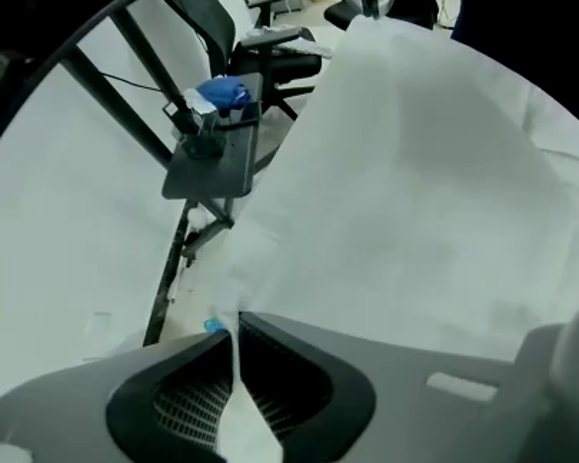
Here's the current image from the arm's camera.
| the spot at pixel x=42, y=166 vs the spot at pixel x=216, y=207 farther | The spot at pixel x=216, y=207. |
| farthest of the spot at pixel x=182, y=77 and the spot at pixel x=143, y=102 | The spot at pixel x=182, y=77. |
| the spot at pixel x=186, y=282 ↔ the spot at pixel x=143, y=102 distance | 87.1 cm. |
